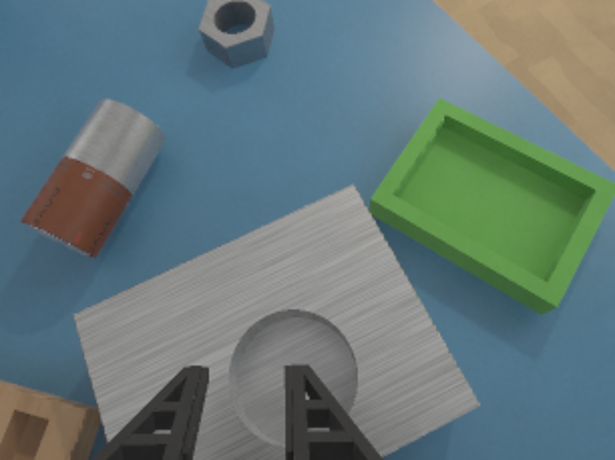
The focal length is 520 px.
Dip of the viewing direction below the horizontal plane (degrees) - 70 deg
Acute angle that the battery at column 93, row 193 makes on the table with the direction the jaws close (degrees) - 65 deg
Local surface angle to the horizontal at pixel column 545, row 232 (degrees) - 0 deg
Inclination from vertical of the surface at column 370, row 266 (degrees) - 90 deg
